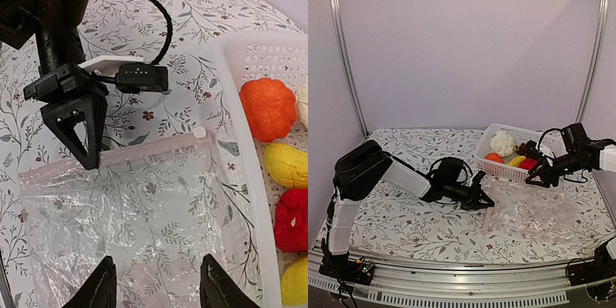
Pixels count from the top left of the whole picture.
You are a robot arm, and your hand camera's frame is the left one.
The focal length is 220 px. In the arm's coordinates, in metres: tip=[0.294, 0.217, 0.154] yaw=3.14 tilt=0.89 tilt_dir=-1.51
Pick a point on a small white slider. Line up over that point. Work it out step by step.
Small white slider: at (200, 133)
Spot straight below the gripper: (167, 256)
Offset right in the image ≈ 0.049 m
Offset up in the image ≈ 0.152 m
Image right, in the arm's axes = (cos(yaw), sin(yaw)) = (cos(3.14), sin(3.14)) = (-1.000, 0.002)
Image up, in the arm's axes = (-sin(yaw), cos(yaw)) = (-0.002, -1.000)
Move = offset right × image right + offset up × image up = 0.049 × (-1.000, 0.002) + 0.152 × (-0.002, -1.000) = (-0.049, -0.152) m
Goal = tip + move = (0.294, 0.217) + (-0.049, -0.152) = (0.245, 0.065) m
Distance to move = √((-0.049)² + (-0.152)²) = 0.160 m
Lined up before the move (within 0.02 m)? 0.160 ≥ 0.02, so no
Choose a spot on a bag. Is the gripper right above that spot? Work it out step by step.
Bag: at (134, 212)
Spot straight below the gripper: (167, 256)
Offset right in the image ≈ -0.036 m
Offset up in the image ≈ 0.053 m
Image right, in the arm's axes = (cos(yaw), sin(yaw)) = (cos(3.14), sin(3.14)) = (-1.000, 0.002)
Image up, in the arm's axes = (-sin(yaw), cos(yaw)) = (-0.002, -1.000)
Move = offset right × image right + offset up × image up = -0.036 × (-1.000, 0.002) + 0.053 × (-0.002, -1.000) = (0.036, -0.053) m
Goal = tip + move = (0.294, 0.217) + (0.036, -0.053) = (0.330, 0.164) m
Distance to move = √(0.036² + (-0.053)²) = 0.064 m
Lined up (within 0.02 m)? 0.064 ≥ 0.02, so no
